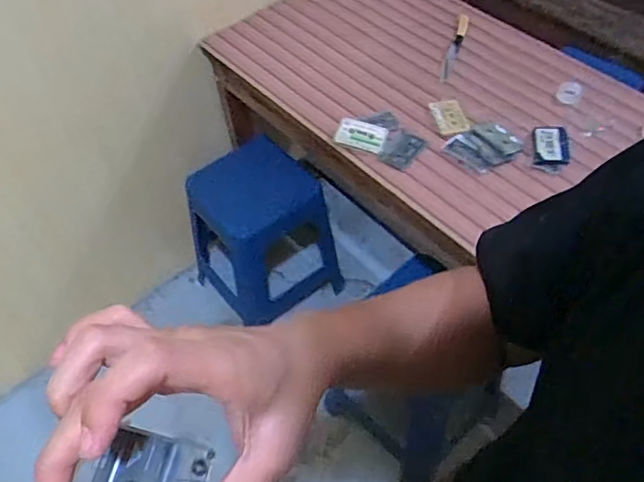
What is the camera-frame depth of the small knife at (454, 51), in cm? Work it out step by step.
Opposite edges: (466, 14), (443, 81)
Actual span across the view ~ 16.6 cm
Span in pixels = sqrt((466 - 443)**2 + (81 - 14)**2) = 71 px
Focal length ~ 580 px
Distance from the camera = focal length * actual span / span in pixels = 580 * 16.6 / 71 = 135.6 cm
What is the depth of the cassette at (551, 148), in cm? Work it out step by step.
Opposite edges: (551, 126), (551, 166)
Actual span across the view ~ 7.8 cm
Span in pixels = 166 - 126 = 40 px
Distance from the camera = focal length * actual span / span in pixels = 580 * 7.8 / 40 = 113.1 cm
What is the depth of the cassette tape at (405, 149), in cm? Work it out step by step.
Opposite edges: (411, 133), (393, 168)
Actual span across the view ~ 7.9 cm
Span in pixels = sqrt((411 - 393)**2 + (168 - 133)**2) = 39 px
Distance from the camera = focal length * actual span / span in pixels = 580 * 7.9 / 39 = 117.5 cm
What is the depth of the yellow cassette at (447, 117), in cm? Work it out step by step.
Opposite edges: (442, 100), (457, 133)
Actual span across the view ~ 7.7 cm
Span in pixels = sqrt((457 - 442)**2 + (133 - 100)**2) = 36 px
Distance from the camera = focal length * actual span / span in pixels = 580 * 7.7 / 36 = 124.1 cm
